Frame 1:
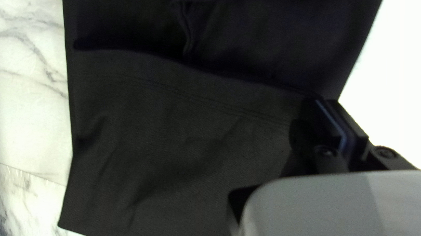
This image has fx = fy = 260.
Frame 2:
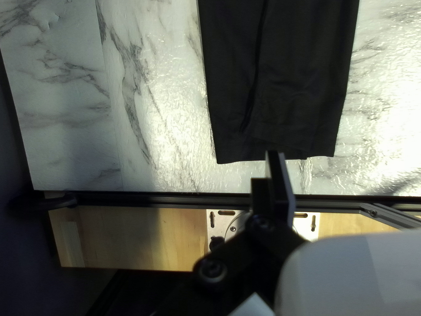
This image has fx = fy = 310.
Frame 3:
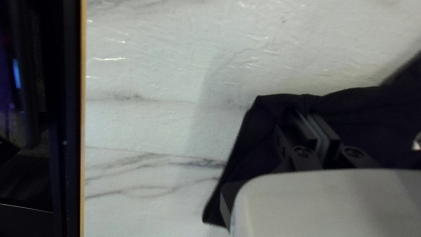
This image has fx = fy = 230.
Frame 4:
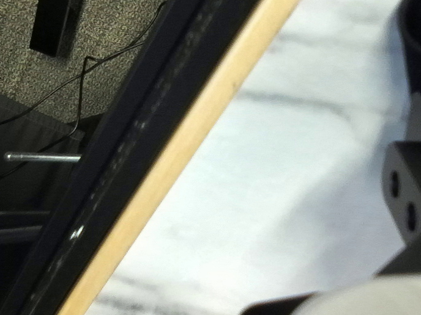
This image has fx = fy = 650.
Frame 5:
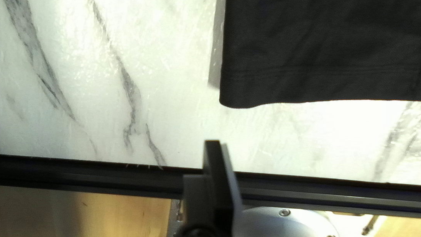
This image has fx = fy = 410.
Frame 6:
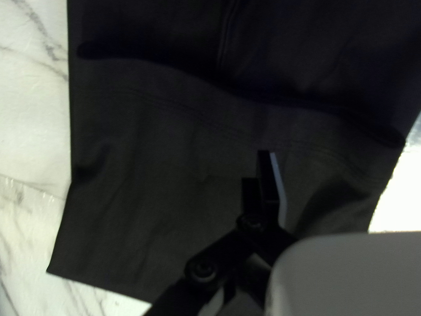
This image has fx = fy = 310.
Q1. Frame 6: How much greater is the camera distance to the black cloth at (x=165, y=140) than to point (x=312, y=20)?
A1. 5.5 cm.

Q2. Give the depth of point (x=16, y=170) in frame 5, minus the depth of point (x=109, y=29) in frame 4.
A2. -80.1 cm.

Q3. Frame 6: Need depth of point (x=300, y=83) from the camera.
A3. 17.6 cm.

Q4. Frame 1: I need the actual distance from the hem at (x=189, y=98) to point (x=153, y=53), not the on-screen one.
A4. 4.2 cm.

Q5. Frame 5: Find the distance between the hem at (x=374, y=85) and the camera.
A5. 28.2 cm.

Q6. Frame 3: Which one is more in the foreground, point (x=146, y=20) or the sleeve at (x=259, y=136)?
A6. Point (x=146, y=20).

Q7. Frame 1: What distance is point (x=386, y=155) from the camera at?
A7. 11.5 cm.

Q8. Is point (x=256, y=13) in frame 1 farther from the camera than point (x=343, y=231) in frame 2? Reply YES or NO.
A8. NO.

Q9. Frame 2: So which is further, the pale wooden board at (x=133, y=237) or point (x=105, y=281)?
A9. Point (x=105, y=281).

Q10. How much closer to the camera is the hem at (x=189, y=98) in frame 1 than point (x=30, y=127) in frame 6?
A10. 5.8 cm.

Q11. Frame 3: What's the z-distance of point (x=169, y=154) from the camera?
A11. 18.9 cm.

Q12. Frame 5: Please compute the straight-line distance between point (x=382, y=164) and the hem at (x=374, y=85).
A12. 8.2 cm.

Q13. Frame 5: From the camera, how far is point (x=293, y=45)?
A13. 26.2 cm.

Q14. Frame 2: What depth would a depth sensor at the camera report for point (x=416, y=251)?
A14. 7.3 cm.

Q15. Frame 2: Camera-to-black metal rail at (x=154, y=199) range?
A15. 53.4 cm.

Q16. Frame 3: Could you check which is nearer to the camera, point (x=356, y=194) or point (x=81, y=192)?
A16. Point (x=356, y=194).

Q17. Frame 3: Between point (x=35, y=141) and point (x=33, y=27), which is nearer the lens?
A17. Point (x=33, y=27).

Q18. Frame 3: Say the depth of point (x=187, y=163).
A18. 19.8 cm.

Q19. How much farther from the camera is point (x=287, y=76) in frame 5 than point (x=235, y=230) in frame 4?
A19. 4.7 cm.

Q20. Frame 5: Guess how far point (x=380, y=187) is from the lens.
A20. 34.8 cm.

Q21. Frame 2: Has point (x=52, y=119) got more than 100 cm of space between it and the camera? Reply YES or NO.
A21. NO.

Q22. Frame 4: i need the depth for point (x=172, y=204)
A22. 22.1 cm.

